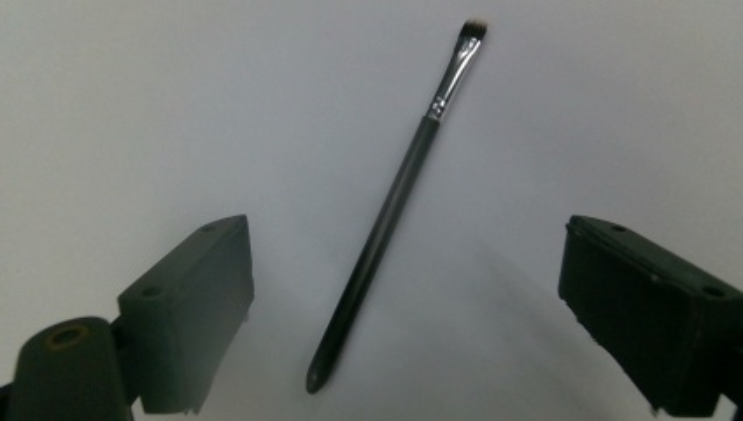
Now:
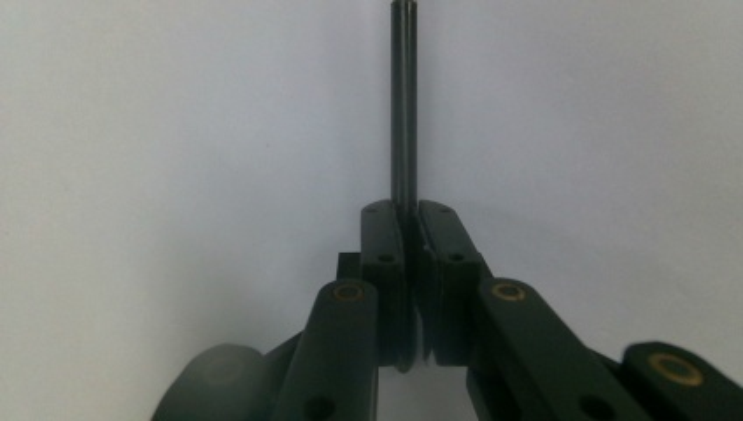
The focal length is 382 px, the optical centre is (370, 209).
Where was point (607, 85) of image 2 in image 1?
[540, 156]
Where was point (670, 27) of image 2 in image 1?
[586, 114]
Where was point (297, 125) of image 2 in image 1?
[285, 181]
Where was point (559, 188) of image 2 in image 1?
[504, 239]
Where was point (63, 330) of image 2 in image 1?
hidden
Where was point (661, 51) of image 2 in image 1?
[581, 132]
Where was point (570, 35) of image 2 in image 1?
[510, 117]
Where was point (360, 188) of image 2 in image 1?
[337, 235]
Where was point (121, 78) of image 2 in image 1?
[135, 135]
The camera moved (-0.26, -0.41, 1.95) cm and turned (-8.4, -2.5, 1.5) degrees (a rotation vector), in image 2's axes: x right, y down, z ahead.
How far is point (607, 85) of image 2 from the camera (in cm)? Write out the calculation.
Match in image 1: (540, 156)
Lens distortion: small
Without the rotation = (540, 156) rotated by (8.4, 2.5, -1.5) degrees = (564, 91)
Disparity in x = 564 − 607 = -43 px
Pixels from centre = 564 − 370 = 194 px
Depth = (focal length × move right − pixels from centre × move ahead) / disparity = (382 × (-0.26) − 194 × 1.95) / (-43) = (-99.32 − 378.3) / (-43) = -477.62 / (-43) = 11.1 cm
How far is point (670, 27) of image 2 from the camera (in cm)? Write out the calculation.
Match in image 1: (586, 114)
Lens distortion: small
Without the rotation = (586, 114) rotated by (8.4, 2.5, -1.5) degrees = (617, 42)
Disparity in x = 617 − 670 = -53 px
Pixels from centre = 617 − 370 = 247 px
Depth = (focal length × move right − pixels from centre × move ahead) / disparity = (382 × (-0.26) − 247 × 1.95) / (-53) = (-99.32 − 481.65) / (-53) = -580.97 / (-53) = 11.0 cm
